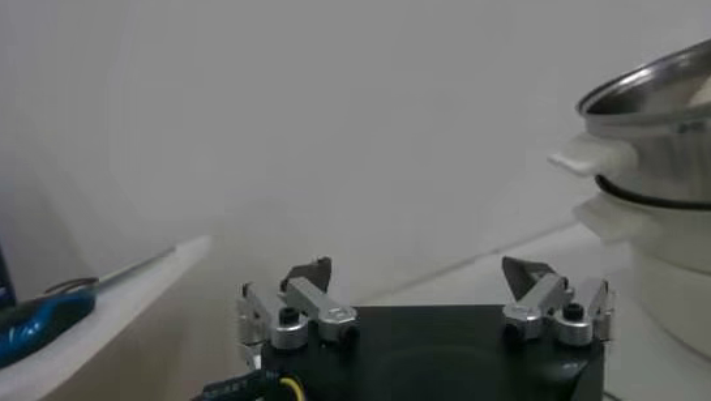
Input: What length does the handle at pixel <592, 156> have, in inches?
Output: Looks like 2.8in.
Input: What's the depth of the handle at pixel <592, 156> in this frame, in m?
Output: The depth is 0.329m.
